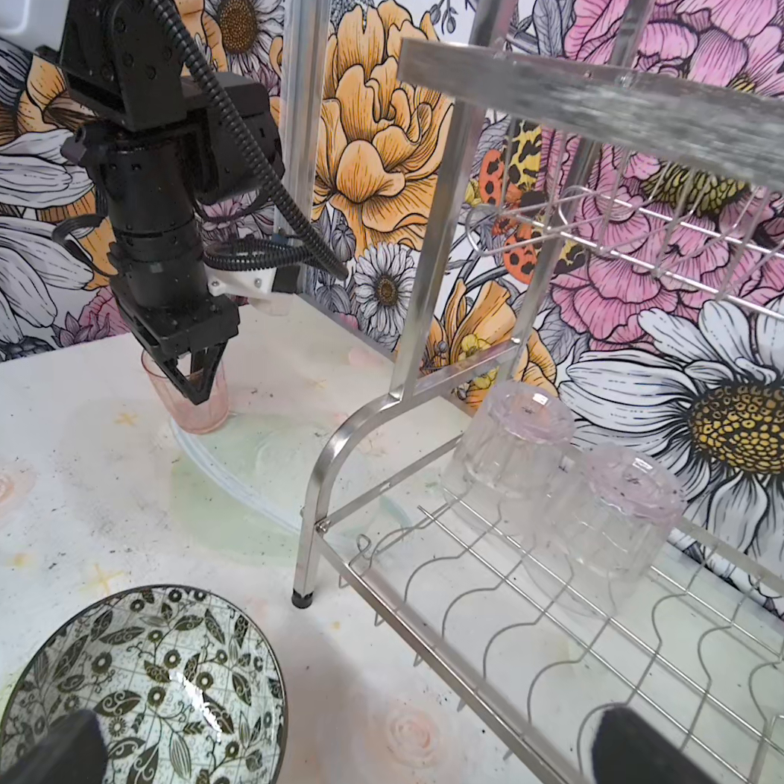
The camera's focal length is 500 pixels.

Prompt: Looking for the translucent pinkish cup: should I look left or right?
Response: Left.

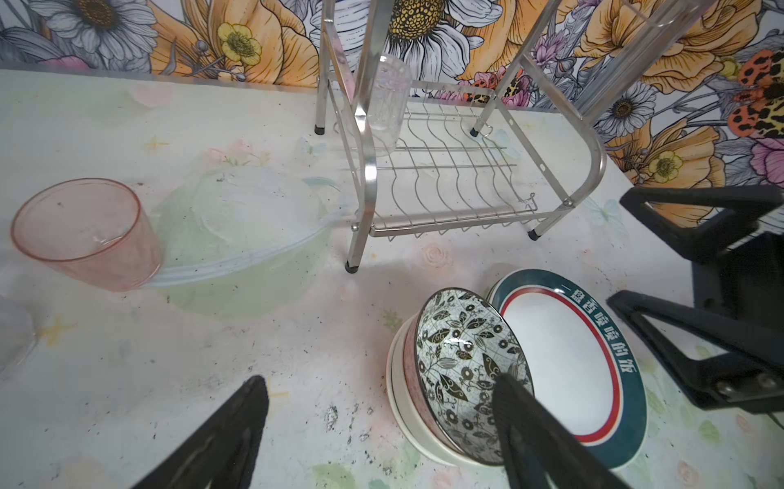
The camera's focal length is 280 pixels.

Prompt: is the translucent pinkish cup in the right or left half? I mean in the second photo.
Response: Left.

